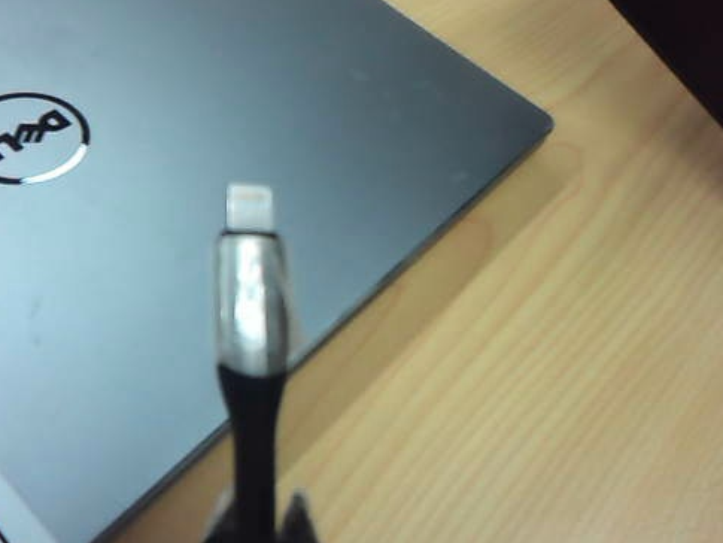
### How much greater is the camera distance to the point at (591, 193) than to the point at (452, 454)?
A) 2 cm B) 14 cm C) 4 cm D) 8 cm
D

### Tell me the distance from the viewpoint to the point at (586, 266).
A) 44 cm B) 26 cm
B

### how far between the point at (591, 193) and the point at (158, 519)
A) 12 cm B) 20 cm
B

